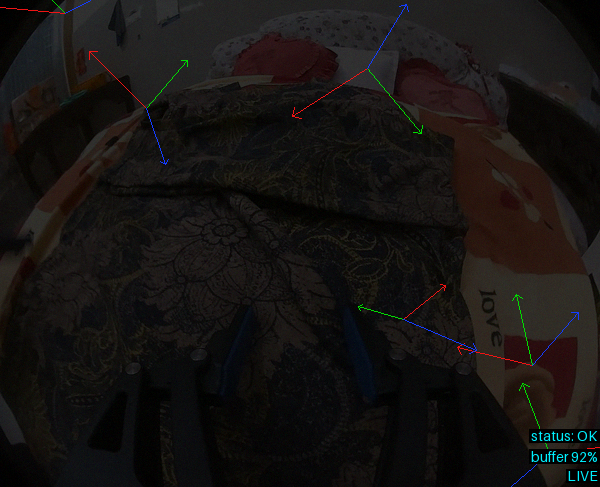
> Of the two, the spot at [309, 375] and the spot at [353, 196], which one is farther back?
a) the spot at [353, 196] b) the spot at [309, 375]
a)
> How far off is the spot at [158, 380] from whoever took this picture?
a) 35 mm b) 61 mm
b)
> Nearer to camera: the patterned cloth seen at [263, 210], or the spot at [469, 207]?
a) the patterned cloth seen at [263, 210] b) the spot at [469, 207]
a)
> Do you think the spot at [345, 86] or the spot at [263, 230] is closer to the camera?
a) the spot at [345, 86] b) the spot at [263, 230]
b)
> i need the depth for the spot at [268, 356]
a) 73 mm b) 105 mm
b)
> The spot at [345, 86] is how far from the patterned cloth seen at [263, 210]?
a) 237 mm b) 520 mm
a)
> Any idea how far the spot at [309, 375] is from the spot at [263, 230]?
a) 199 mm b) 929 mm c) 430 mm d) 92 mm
d)
